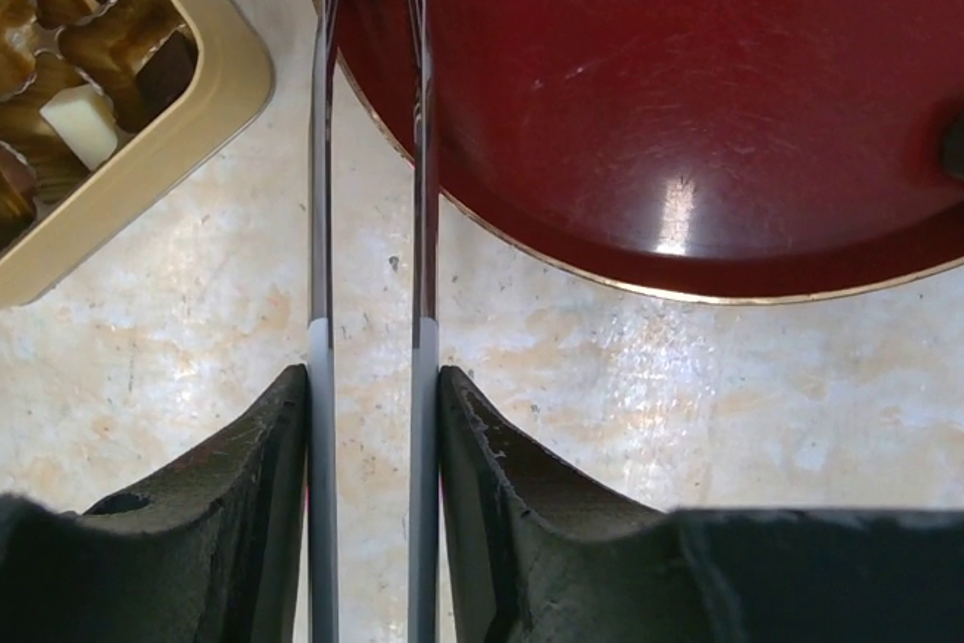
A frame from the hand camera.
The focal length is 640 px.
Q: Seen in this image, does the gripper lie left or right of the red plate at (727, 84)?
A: Left
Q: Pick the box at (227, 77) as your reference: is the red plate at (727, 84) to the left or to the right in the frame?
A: Right
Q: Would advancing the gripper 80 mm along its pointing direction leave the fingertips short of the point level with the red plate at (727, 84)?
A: Yes
